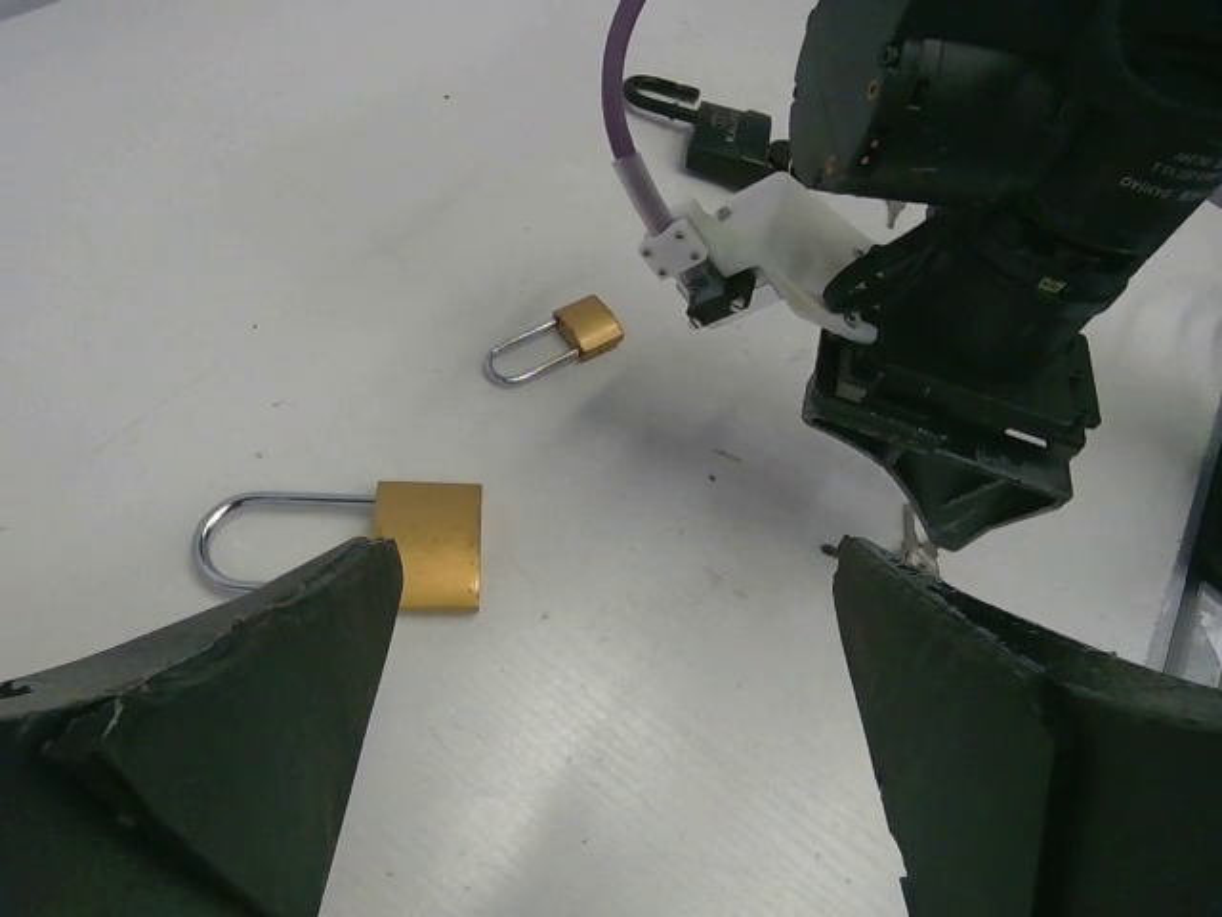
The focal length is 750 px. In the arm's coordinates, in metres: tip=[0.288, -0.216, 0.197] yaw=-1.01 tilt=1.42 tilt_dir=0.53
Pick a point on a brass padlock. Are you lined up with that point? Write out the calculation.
Brass padlock: at (587, 325)
Spot straight below the gripper: (526, 734)
Gap right in the picture ≈ 0.015 m
Gap up in the picture ≈ 0.199 m
Picture right, in the arm's axes = (cos(yaw), sin(yaw)) = (cos(-1.01), sin(-1.01)) = (0.532, -0.847)
Picture up, in the arm's axes = (-sin(yaw), cos(yaw)) = (0.847, 0.532)
Move = gap right * picture right + gap up * picture up = 0.015 * (0.532, -0.847) + 0.199 * (0.847, 0.532) = (0.177, 0.093) m
New position = tip + move = (0.288, -0.216) + (0.177, 0.093) = (0.465, -0.123) m
Distance to move = sqrt(0.177^2 + 0.093^2) = 0.200 m
Lined up (within 0.02 m)? 0.200 >= 0.02, so no
